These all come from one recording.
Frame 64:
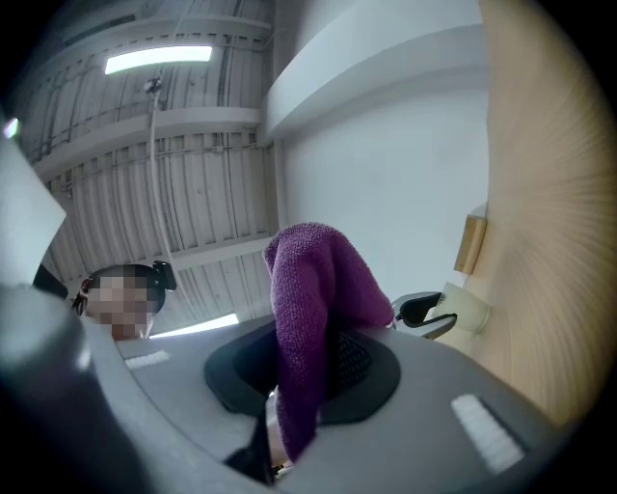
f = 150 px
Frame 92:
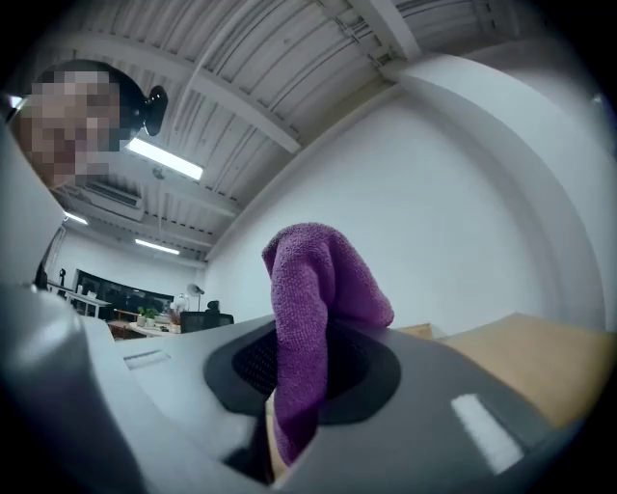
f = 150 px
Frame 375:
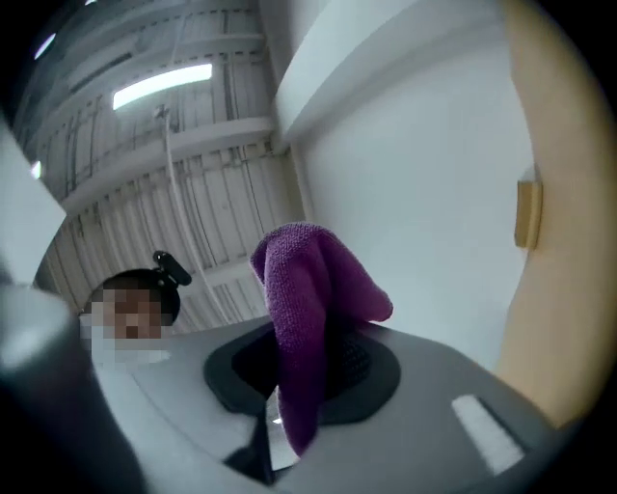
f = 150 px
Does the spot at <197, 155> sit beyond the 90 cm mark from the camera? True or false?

True.

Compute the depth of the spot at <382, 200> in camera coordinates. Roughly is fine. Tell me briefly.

About 85 cm from the camera.

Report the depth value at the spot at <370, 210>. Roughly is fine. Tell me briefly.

Maybe 97 cm.

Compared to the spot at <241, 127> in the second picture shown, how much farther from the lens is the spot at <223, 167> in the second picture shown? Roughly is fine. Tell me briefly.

Roughly 44 cm farther from the camera.

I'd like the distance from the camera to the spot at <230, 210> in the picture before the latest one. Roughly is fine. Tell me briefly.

I'd estimate 234 cm.

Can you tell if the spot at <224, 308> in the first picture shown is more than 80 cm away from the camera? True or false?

True.

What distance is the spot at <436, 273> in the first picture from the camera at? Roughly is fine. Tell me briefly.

Close to 61 cm.

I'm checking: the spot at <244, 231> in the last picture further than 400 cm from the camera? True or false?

False.

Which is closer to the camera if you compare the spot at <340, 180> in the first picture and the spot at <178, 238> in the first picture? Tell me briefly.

Should be the spot at <340, 180> in the first picture.

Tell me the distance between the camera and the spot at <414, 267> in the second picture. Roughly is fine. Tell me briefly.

I'd say 62 cm.

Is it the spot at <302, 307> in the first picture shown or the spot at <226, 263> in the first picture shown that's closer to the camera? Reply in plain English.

Should be the spot at <302, 307> in the first picture shown.

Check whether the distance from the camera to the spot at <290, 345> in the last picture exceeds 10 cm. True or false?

False.

